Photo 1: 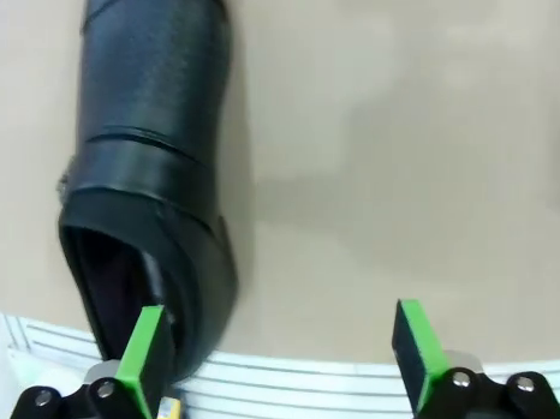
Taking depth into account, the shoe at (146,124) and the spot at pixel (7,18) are 6.9 inches apart.
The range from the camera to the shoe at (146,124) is 7.1 inches.
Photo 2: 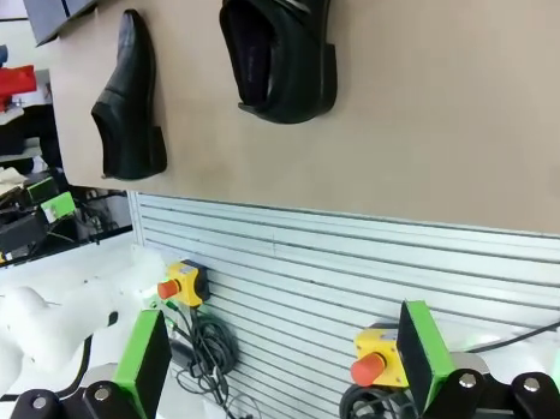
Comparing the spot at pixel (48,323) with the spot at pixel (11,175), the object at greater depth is the spot at pixel (11,175).
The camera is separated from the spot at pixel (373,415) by 26.0 inches.
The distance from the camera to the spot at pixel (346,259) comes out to 25.9 inches.
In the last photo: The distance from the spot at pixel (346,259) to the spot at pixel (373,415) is 10.8 inches.
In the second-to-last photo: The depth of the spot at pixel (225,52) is 8.3 inches.
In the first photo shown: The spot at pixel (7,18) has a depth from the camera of 9.5 inches.
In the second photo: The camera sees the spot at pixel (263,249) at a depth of 30.9 inches.
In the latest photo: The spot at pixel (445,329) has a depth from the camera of 22.1 inches.
